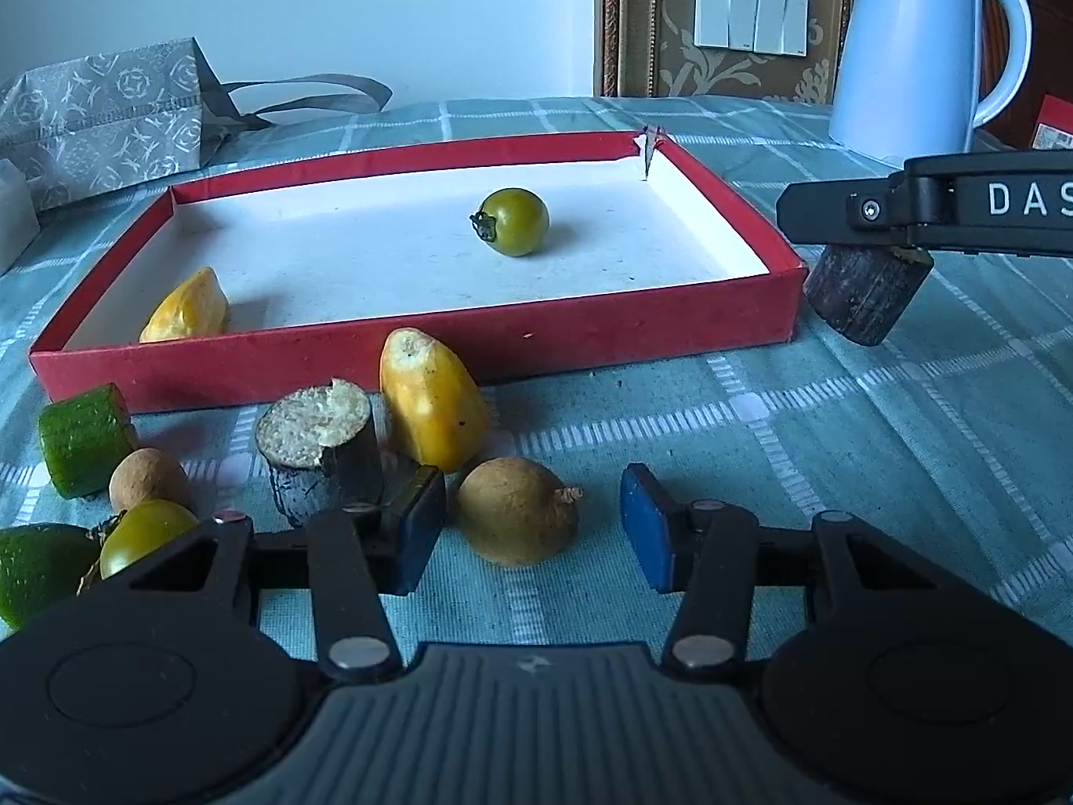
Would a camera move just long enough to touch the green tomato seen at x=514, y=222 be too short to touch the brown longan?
No

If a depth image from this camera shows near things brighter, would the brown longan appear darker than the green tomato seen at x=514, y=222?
No

